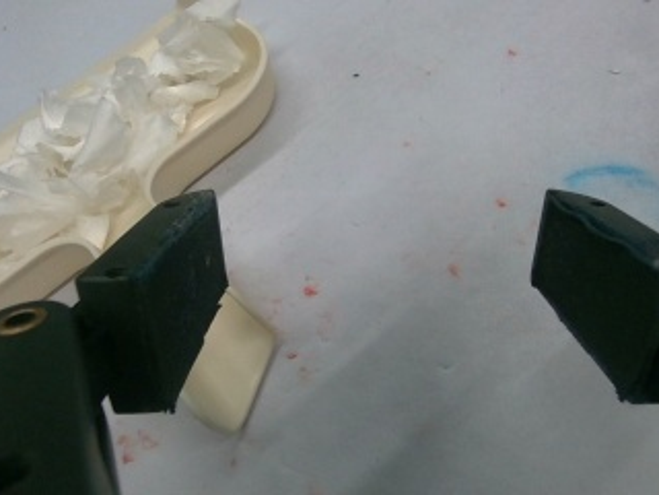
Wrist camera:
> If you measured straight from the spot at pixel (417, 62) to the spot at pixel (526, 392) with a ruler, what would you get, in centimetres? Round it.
13 cm
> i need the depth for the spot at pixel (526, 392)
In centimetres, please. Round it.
12 cm
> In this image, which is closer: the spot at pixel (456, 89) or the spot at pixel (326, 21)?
the spot at pixel (456, 89)
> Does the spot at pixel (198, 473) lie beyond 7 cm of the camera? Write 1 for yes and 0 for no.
1
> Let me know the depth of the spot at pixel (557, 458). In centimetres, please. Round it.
11 cm
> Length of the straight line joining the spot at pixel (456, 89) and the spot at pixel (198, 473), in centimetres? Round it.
16 cm
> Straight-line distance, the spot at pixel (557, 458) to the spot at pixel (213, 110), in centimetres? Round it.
17 cm
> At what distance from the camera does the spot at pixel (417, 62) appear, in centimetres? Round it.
18 cm
